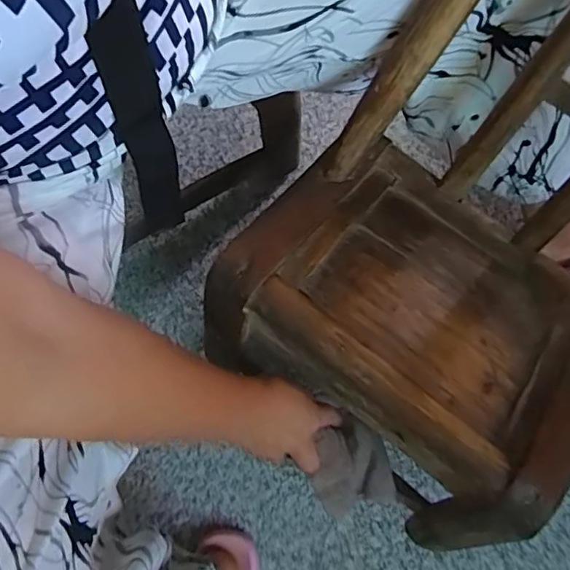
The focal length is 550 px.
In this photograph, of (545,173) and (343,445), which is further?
(545,173)

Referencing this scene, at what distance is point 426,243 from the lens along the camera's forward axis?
1.700 feet

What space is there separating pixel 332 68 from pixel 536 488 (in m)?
0.367

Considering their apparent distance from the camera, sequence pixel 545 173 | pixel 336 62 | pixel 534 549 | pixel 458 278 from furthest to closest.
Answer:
pixel 534 549 > pixel 545 173 > pixel 458 278 > pixel 336 62

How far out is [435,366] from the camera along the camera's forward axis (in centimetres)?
45.1

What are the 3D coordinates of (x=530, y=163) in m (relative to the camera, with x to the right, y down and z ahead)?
(0.260, -0.129, 0.586)

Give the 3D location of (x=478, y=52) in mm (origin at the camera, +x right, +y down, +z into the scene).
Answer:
(169, -203, 484)

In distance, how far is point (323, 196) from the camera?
494 millimetres

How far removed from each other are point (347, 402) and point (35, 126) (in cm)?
32.9

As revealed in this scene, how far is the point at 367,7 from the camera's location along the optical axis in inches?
16.38

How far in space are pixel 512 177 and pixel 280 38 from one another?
1.065 ft

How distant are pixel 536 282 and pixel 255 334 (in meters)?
0.267

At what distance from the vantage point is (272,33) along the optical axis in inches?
16.33

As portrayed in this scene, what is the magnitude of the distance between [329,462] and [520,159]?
370mm

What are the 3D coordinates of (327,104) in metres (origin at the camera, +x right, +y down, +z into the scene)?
(0.060, -0.254, 0.779)

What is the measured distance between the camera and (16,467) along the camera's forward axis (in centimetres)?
29.6

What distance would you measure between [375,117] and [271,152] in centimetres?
22.8

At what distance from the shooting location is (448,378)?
0.448 meters

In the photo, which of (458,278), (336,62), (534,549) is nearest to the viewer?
(336,62)

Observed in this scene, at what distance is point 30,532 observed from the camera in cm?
28.8

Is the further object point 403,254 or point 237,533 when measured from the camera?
point 237,533

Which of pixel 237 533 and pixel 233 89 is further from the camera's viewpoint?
pixel 237 533

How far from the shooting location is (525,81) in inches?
17.19
